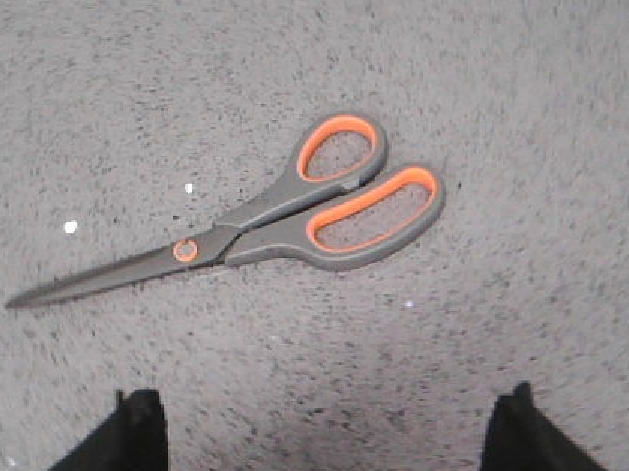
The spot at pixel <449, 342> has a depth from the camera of 0.311 m.
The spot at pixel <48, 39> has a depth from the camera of 0.398 m.
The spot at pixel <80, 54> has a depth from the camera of 0.393 m.
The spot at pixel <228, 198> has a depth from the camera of 0.351 m.
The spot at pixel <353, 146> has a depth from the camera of 0.359 m.
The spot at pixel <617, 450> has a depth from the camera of 0.288 m.
